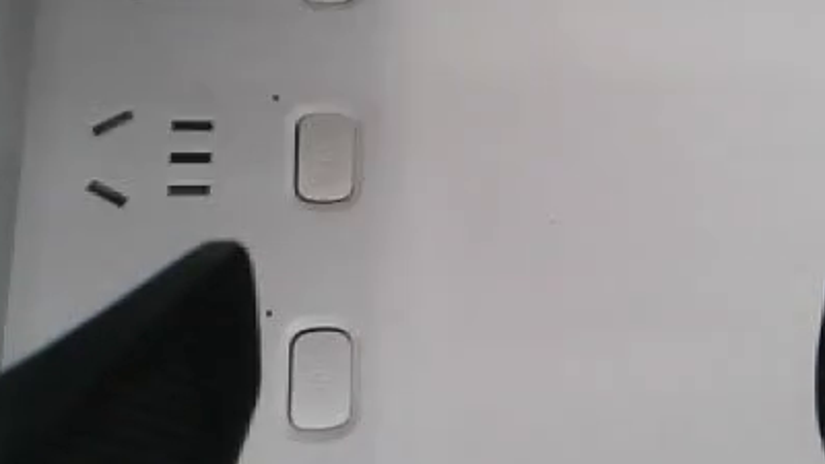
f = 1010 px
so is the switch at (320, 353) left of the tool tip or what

yes

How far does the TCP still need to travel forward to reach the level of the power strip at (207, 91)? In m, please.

0.091

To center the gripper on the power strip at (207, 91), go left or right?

left

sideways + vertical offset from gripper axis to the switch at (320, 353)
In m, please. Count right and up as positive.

[-0.041, -0.043]

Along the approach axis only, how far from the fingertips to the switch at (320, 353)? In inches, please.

2.6

